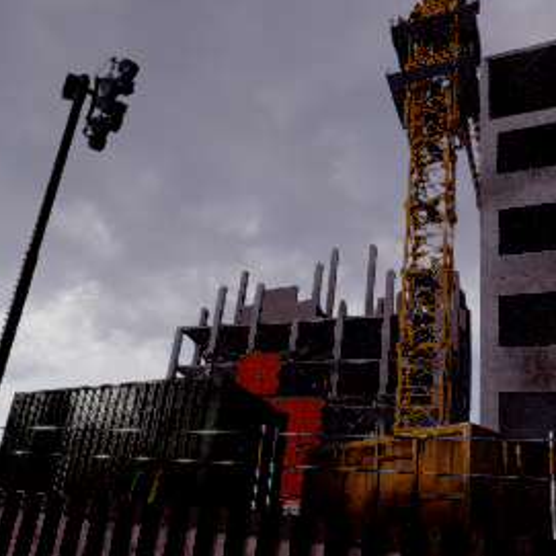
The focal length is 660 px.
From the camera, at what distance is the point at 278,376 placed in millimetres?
59729

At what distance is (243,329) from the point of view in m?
61.3

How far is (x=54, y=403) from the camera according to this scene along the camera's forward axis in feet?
45.8

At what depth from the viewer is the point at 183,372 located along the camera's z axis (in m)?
61.9

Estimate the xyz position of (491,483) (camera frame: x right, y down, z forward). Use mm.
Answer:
(3006, 2989, 9601)

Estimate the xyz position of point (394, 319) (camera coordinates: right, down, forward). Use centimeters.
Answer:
(938, 372, 5592)

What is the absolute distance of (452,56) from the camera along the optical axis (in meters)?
48.5

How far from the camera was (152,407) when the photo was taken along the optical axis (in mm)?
12382

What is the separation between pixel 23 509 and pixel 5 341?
4.62 m

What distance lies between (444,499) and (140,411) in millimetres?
5886

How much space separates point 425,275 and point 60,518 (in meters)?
34.3

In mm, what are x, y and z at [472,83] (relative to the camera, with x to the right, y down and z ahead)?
(12931, -12948, 48509)

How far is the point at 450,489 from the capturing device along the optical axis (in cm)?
960

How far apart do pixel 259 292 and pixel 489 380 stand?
123 feet

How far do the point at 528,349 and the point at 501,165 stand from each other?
442 inches

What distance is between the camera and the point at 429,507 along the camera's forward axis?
974 centimetres

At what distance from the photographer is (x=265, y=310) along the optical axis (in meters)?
65.3

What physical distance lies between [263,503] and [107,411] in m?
3.66
